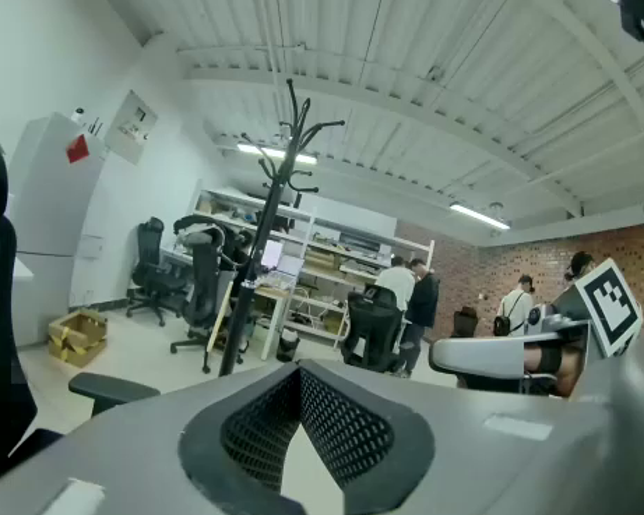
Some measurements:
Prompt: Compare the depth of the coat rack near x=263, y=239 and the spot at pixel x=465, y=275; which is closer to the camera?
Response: the coat rack near x=263, y=239

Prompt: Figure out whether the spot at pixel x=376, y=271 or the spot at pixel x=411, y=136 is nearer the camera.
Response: the spot at pixel x=411, y=136

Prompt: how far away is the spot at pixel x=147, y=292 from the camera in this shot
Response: 2.07 metres

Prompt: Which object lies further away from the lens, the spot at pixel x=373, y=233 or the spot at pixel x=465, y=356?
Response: the spot at pixel x=373, y=233

